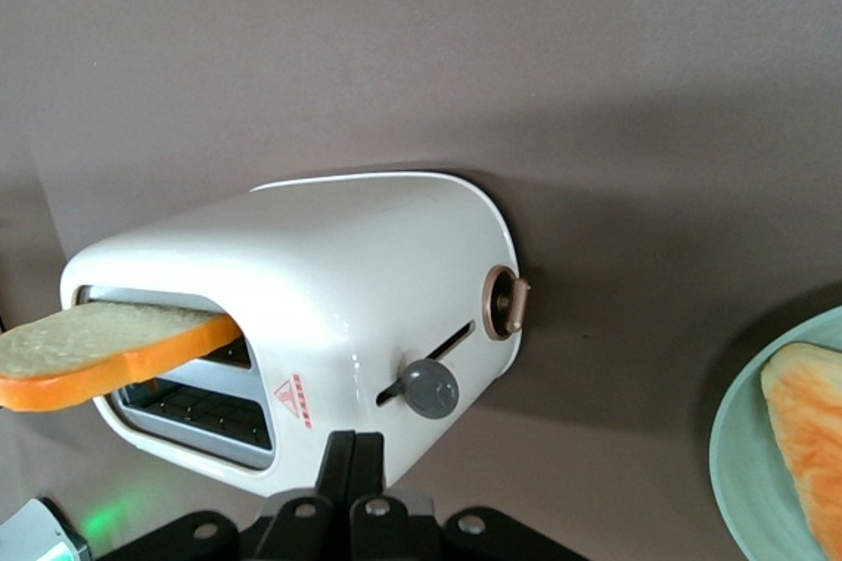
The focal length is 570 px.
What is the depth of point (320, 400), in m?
0.218
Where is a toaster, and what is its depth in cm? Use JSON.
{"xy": [372, 291], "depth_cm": 22.3}
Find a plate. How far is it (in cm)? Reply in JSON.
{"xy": [755, 495], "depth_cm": 28.6}
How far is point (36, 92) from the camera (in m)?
0.584
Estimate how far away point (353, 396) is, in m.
0.215
